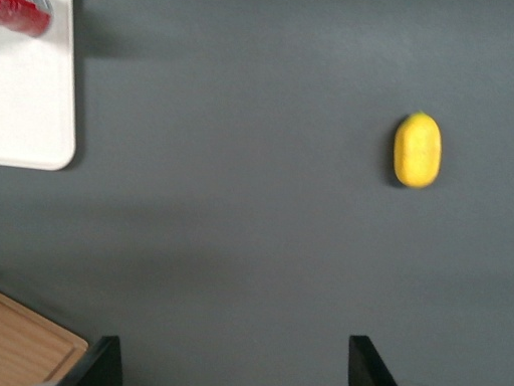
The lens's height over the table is 48.5 centimetres.
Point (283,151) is 0.0 centimetres above the table.
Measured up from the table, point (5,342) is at 7.3 centimetres.
